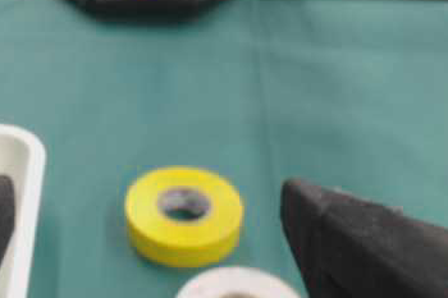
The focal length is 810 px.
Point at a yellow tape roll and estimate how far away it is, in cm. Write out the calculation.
Pixel: (184, 210)
Edge pixels: (127, 217), (242, 217)
Size in the image = 242 - 127 = 115 px
Actual size ≈ 7.2 cm
Depth = focal length · actual size / size in the image = 810 · 7.2 / 115 = 50.7 cm
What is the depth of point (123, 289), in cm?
48.7
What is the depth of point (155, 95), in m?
0.645
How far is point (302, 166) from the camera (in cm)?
58.3
